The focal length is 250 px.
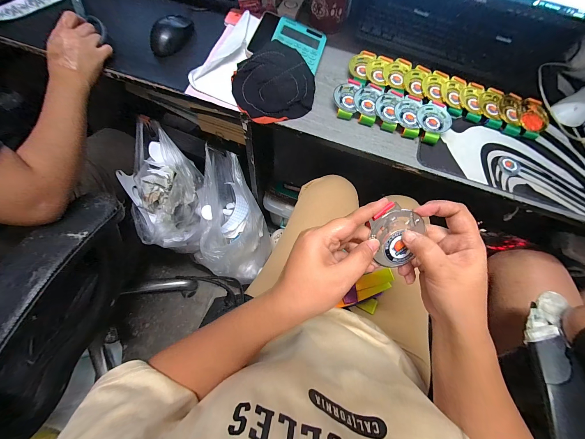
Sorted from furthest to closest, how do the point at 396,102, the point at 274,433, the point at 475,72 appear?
the point at 475,72, the point at 396,102, the point at 274,433

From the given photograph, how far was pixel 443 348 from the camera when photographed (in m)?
0.273

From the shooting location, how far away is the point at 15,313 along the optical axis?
321 millimetres

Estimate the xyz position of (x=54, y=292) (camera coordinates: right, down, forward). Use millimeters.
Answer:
(-449, 138, 470)

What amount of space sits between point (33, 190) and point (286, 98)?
0.415 metres

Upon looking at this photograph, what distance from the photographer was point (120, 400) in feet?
0.773

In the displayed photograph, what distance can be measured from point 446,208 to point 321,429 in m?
0.222

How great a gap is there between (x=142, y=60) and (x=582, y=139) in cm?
87.6

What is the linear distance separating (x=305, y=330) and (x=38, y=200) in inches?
16.73

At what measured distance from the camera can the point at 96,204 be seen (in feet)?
1.408

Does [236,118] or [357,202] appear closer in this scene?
[236,118]

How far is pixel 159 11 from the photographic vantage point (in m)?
0.549

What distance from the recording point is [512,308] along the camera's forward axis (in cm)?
54.2

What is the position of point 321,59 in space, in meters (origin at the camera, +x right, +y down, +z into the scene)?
(0.062, -0.346, 0.538)

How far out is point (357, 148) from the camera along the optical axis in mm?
451

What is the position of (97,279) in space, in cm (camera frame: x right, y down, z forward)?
(-41.8, 12.8, 53.3)

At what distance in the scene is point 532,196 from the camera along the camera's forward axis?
1.430 feet

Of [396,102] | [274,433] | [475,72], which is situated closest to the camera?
[274,433]

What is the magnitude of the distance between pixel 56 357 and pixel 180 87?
1.980ft

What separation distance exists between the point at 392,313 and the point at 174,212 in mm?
514

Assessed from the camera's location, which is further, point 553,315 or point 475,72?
point 475,72

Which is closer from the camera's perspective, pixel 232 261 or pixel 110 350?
pixel 232 261

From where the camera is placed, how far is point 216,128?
57.6 centimetres
